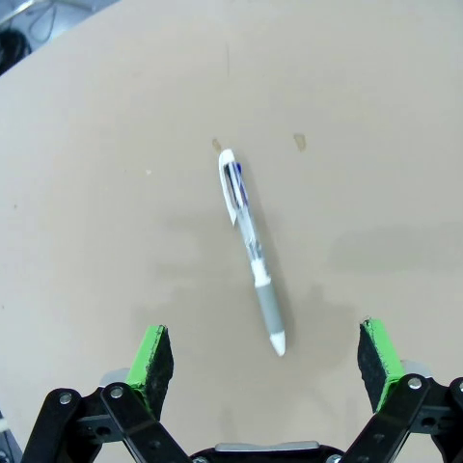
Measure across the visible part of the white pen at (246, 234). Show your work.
Real size ~ 14.4 cm
Edges: (224, 151), (279, 355)
Apparent size = sqrt((279 - 224)**2 + (355 - 151)**2) = 211 px
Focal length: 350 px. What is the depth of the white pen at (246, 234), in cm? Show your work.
Distance from the camera = focal length * real size / apparent size = 350 * 14.4 / 211 = 23.9 cm
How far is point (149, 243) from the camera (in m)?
0.244
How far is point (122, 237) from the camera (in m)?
0.246
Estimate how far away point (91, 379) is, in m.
0.252
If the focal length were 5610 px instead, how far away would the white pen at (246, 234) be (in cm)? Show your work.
Distance from the camera = focal length * real size / apparent size = 5610 * 14.4 / 211 = 382.9 cm
